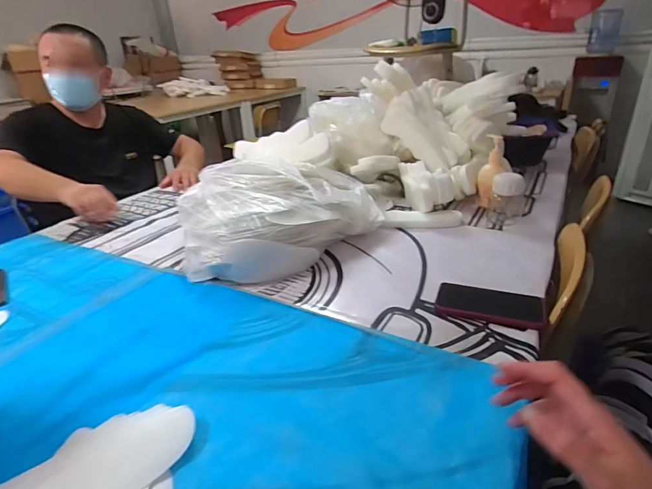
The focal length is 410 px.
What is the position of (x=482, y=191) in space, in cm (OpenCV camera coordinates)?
(38.7, -13.0, 98.8)

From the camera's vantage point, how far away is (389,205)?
0.968 m

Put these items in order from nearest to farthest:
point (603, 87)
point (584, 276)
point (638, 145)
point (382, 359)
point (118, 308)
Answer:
point (382, 359) → point (584, 276) → point (118, 308) → point (638, 145) → point (603, 87)

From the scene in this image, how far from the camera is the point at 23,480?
428 mm

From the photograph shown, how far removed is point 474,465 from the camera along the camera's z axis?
0.430 metres

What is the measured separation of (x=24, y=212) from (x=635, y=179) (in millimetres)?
2718

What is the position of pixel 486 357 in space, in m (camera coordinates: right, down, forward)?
(0.237, 0.167, 0.588)

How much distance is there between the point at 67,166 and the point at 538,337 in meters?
1.665

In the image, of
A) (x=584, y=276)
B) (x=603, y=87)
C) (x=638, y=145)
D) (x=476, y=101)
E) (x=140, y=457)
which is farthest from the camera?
(x=603, y=87)

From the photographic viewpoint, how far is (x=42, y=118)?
1.473 m

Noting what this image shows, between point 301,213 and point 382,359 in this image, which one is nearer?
point 382,359

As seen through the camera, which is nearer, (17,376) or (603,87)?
(17,376)

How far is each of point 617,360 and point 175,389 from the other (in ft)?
2.831

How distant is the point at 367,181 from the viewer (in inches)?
47.05

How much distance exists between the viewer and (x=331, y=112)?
128.5 cm

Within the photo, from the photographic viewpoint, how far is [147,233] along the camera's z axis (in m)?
1.025

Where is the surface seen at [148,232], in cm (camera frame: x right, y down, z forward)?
(-43.6, -3.0, 102.5)

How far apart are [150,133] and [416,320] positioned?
1351mm

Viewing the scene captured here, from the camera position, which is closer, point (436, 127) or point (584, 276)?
point (584, 276)

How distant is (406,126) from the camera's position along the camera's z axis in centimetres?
118.7

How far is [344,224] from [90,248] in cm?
61.4

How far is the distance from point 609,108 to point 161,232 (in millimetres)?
2421

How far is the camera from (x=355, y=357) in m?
0.574
